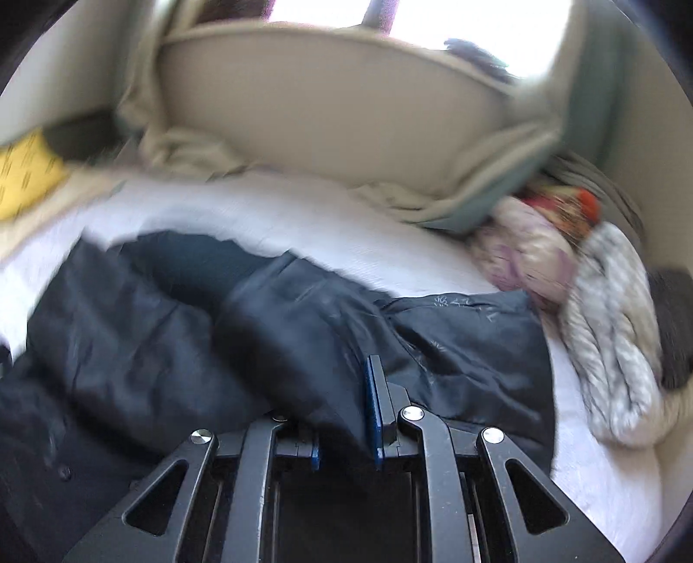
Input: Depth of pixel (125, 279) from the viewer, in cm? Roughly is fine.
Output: Maybe 23 centimetres.
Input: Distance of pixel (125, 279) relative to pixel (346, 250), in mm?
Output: My estimate is 370 millimetres.
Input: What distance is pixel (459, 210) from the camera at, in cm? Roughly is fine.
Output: I'd estimate 61 centimetres.
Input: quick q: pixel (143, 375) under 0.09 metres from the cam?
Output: no
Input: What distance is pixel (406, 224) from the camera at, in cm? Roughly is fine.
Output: Roughly 68 centimetres from the viewpoint.
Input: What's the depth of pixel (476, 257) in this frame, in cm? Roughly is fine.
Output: 63 centimetres from the camera.
